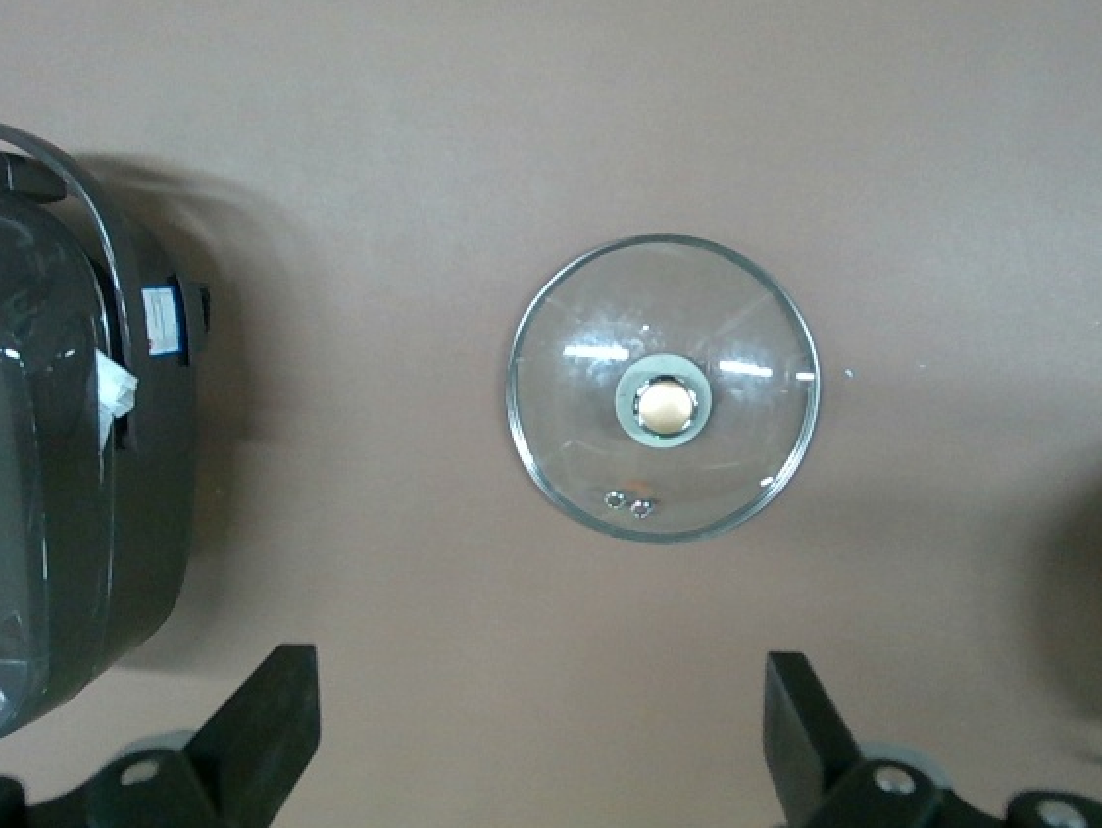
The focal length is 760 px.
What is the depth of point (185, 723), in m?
0.65
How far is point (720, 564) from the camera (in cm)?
61.2
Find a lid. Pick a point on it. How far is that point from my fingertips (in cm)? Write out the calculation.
Where the fingertips would meet: pixel (542, 692), depth ≈ 16.4 cm
Lid: pixel (665, 377), depth ≈ 54.2 cm
Ahead = object depth − fingertip depth = 54.2 − 16.4 = 37.8 cm
Right of the fingertips ≈ 6.4 cm
Down from the fingertips ≈ -8.2 cm
Distance = √(ahead² + right² + down²) = √(37.8² + 6.4² + (-8.2)²) = 39.2 cm
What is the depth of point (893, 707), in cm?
62.5
